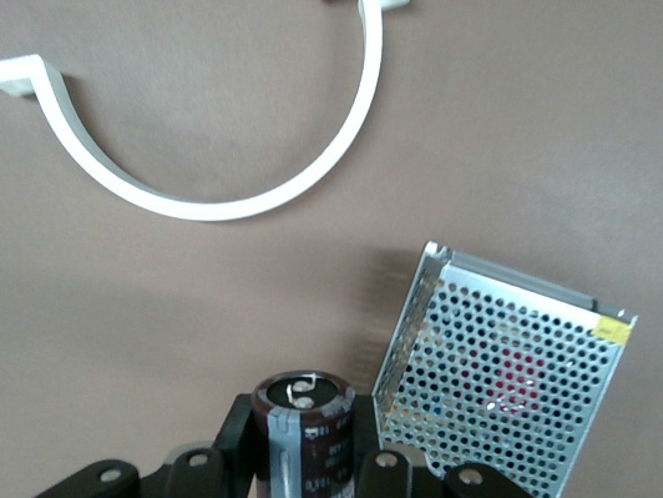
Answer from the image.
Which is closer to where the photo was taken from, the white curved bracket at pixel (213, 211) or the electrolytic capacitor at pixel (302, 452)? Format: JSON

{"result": "electrolytic capacitor"}

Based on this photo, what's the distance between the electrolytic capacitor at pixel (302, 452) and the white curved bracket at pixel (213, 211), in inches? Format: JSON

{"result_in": 5.1}

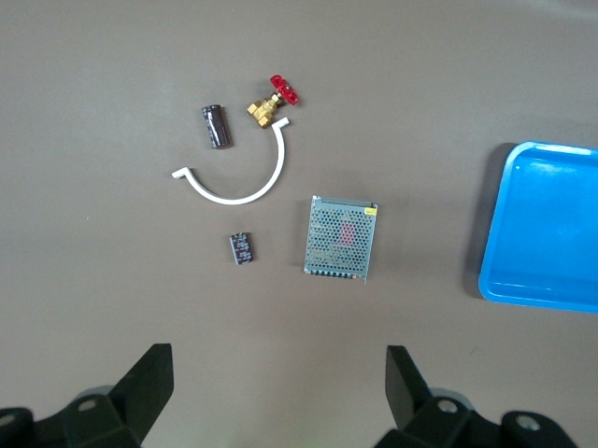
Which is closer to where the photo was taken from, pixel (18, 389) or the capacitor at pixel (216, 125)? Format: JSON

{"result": "capacitor at pixel (216, 125)"}

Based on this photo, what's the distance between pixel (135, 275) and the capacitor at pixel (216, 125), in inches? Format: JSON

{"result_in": 11.5}

